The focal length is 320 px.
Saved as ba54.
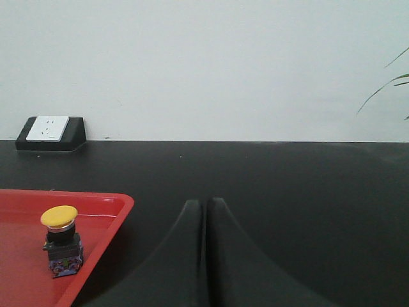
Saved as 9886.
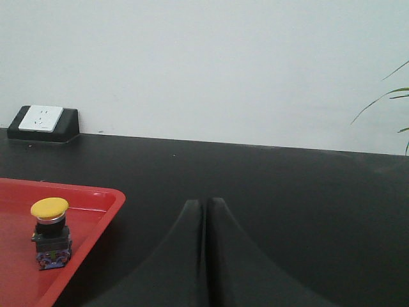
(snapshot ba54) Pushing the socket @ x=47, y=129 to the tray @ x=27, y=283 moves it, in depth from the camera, closer
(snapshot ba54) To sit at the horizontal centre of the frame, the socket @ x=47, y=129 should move right.
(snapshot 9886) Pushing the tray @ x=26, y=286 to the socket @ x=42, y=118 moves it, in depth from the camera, farther
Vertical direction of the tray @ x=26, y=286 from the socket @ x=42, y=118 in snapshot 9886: down
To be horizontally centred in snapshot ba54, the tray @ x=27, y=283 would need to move right.
